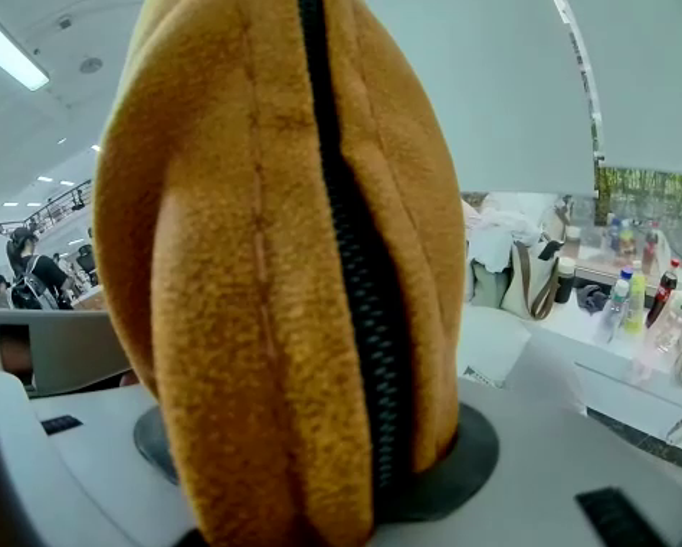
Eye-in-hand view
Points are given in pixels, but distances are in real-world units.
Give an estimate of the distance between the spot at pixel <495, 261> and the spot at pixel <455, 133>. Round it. 0.53 m
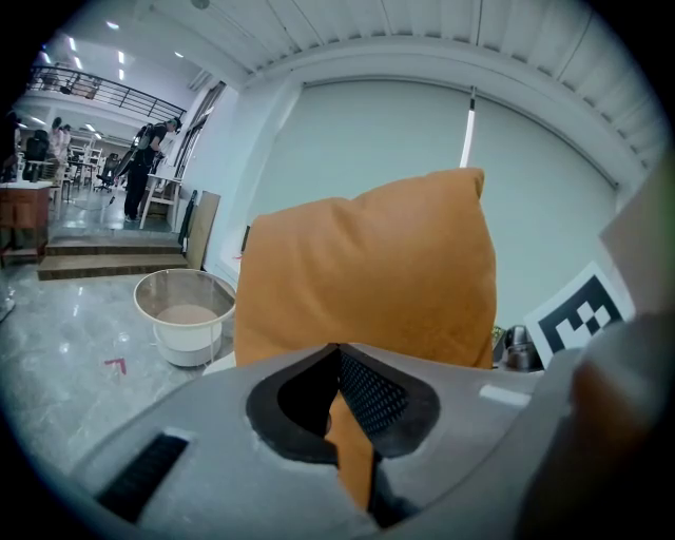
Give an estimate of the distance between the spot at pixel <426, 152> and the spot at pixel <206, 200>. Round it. 2.45 m
